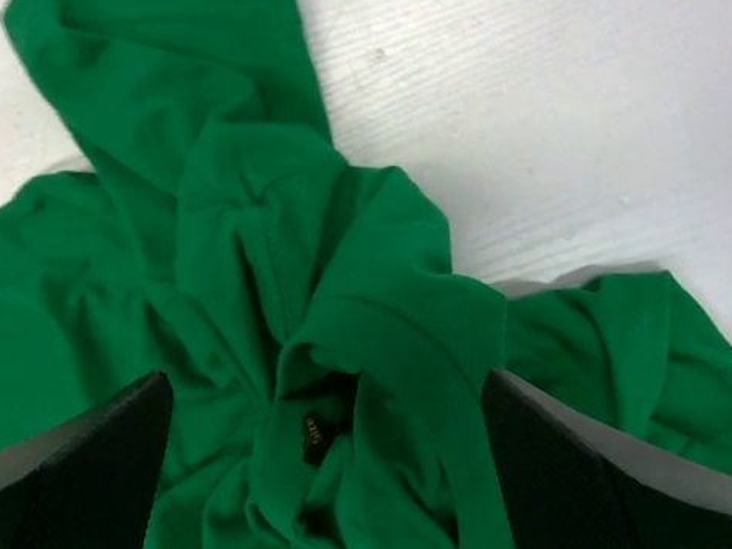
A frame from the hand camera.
[request] Align with the green t-shirt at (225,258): left or right?
[reply] Left
[request] Tell me how much farther the gripper must advance to line up with the green t-shirt. I need it in millimetres.
[reply] 72mm
